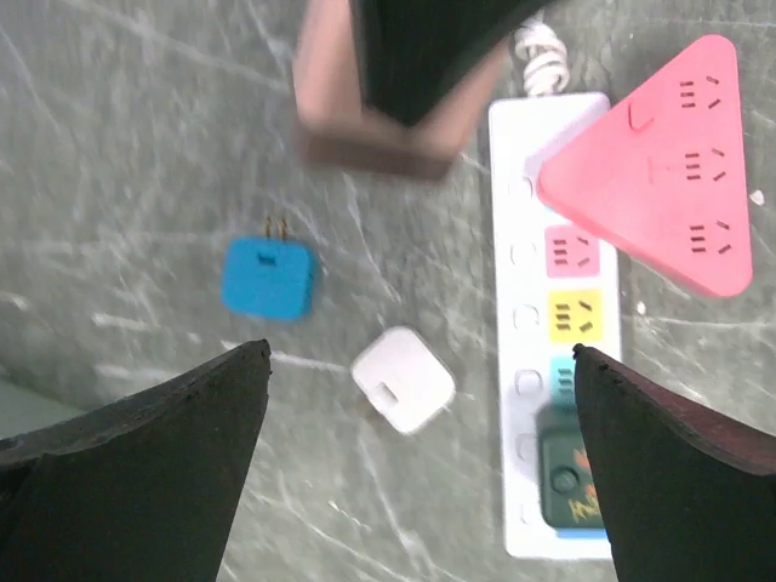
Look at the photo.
What's the lateral misalignment of the pink adapter seen at x=644, y=181 relative to the jaws, in millimetres? No need to be exact. Leave out the unit. Count right as positive. -> 122
how far is the pink adapter seen at x=644, y=181 in front of gripper along the direction its pointing
(Unit: millimetres) No need to be exact. Leave out the unit. -> 163
